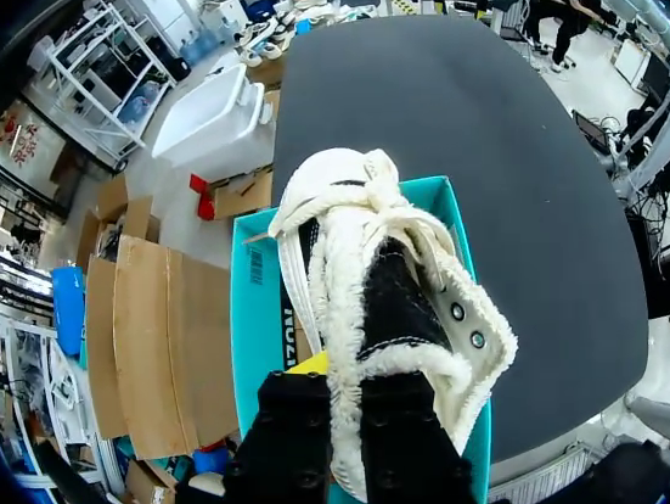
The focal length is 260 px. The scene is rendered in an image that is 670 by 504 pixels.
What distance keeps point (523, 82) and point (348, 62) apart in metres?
0.45

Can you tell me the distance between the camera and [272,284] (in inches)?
11.79

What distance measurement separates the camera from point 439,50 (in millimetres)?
484

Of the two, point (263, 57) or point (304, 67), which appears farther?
point (263, 57)

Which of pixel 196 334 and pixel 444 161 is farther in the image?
pixel 196 334

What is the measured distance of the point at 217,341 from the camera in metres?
0.60

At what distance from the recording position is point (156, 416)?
0.34 m

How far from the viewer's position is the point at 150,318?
0.41 m

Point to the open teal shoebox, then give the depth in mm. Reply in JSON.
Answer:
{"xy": [262, 323], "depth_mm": 263}

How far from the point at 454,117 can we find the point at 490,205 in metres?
0.20

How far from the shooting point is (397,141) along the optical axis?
0.42 m

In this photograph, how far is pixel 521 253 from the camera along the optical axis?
1.020 ft

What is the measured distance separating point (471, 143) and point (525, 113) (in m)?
0.19

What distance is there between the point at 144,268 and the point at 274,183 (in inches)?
13.18

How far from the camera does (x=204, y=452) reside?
88.2cm

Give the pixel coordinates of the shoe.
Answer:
(400, 300)

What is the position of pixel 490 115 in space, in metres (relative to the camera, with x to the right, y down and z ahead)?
(0.307, -0.277, 0.392)

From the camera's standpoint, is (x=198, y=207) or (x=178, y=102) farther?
(x=198, y=207)

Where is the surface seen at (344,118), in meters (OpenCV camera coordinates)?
(0.017, -0.267, 0.466)
